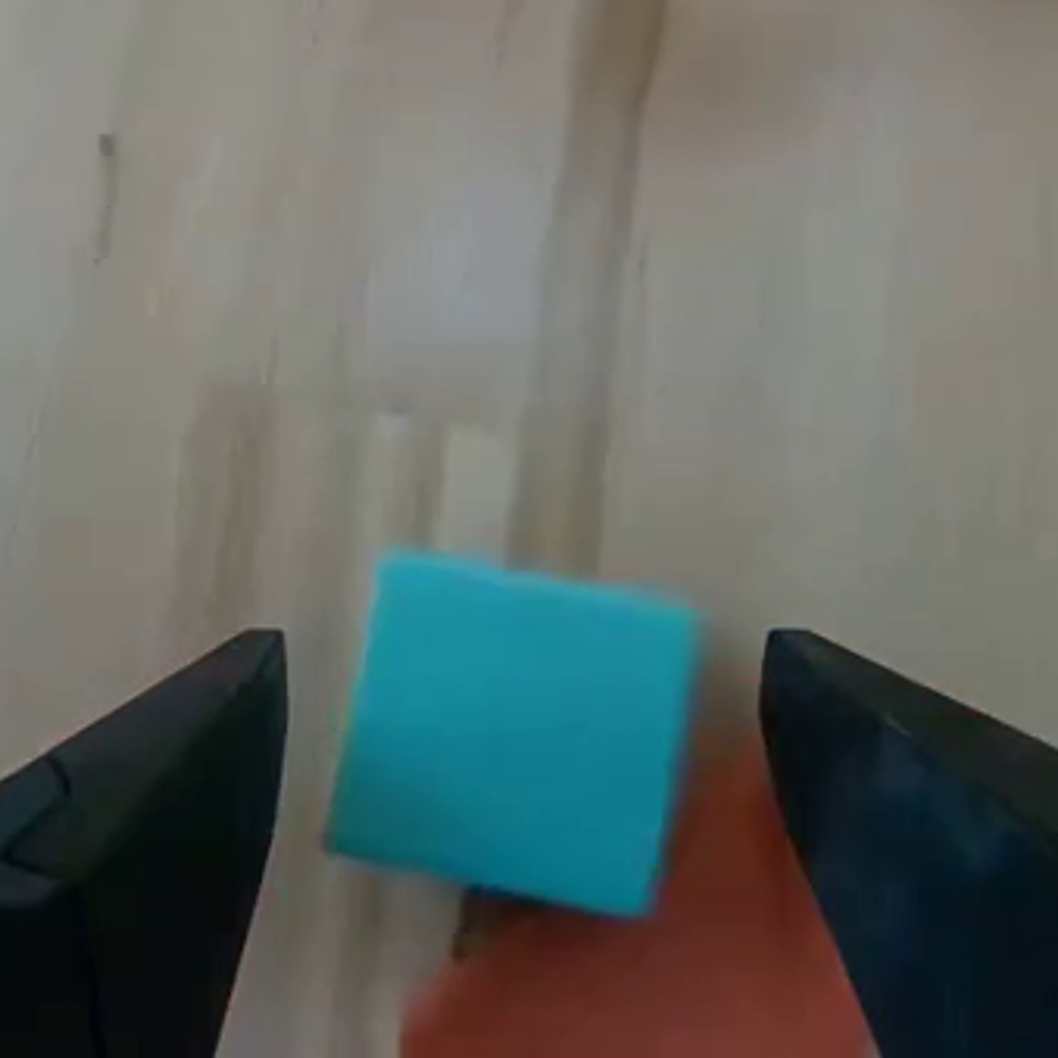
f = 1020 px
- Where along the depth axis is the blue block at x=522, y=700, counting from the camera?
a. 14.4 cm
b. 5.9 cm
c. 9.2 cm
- c
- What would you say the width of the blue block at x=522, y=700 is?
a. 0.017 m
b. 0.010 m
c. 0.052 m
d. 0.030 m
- d
